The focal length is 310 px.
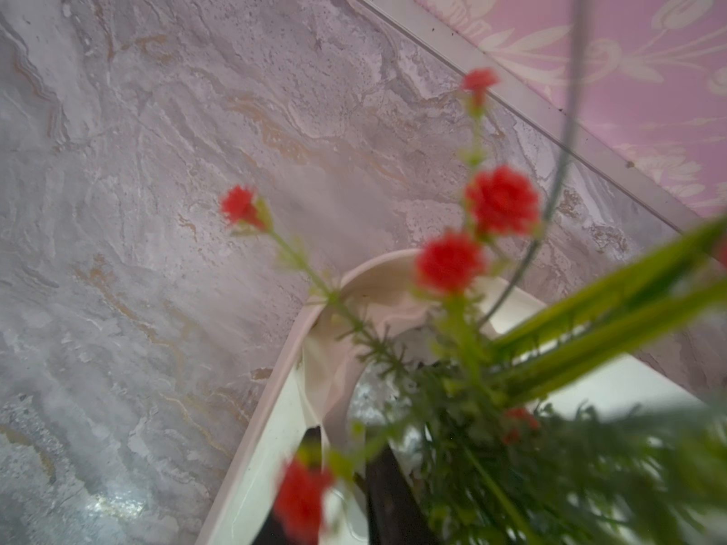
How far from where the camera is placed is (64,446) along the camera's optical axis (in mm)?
144

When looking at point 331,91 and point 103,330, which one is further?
point 331,91

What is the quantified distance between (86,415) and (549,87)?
34.5cm

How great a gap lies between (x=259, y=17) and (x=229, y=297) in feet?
0.488

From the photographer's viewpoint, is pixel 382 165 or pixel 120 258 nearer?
pixel 120 258

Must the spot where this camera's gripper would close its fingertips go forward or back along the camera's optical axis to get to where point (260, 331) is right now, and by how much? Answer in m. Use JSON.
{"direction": "forward", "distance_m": 0.074}

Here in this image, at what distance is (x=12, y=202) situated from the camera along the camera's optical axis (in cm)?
13.6

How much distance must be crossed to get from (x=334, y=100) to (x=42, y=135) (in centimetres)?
14.9

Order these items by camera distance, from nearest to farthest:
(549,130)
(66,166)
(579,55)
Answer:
(66,166), (579,55), (549,130)

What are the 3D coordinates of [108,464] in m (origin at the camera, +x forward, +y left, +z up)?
(0.149, 0.130, -0.092)

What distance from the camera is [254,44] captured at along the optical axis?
0.547 ft

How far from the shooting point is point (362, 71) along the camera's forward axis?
18.5 centimetres

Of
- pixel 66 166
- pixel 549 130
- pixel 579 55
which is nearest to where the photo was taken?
pixel 66 166

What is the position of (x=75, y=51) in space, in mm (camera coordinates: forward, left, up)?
(142, 144, 104)

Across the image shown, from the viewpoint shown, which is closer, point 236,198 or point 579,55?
point 236,198

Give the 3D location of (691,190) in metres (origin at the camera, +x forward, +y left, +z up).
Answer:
(0.270, -0.270, 0.064)

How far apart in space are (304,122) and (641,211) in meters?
0.265

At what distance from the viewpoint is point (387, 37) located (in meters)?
0.189

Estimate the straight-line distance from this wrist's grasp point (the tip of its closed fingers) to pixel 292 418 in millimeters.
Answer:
89

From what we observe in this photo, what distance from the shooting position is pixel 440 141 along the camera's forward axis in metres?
0.201

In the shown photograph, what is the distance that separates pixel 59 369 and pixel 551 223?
1.005 ft

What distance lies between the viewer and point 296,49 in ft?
0.569

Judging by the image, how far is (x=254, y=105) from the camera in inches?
6.58

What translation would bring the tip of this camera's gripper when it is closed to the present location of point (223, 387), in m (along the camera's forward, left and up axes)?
(0.069, 0.071, -0.010)

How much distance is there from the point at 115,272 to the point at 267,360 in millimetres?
89

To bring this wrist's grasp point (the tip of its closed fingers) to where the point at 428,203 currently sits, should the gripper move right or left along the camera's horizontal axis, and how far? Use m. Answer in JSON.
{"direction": "right", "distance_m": 0.047}

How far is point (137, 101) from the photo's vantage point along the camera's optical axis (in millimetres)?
151
